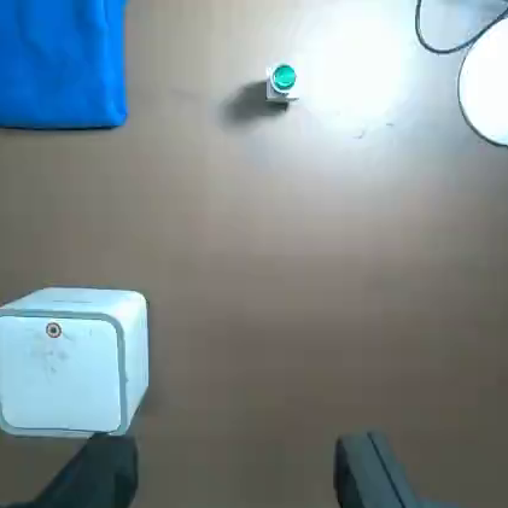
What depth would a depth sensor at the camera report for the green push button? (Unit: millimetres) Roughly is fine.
460
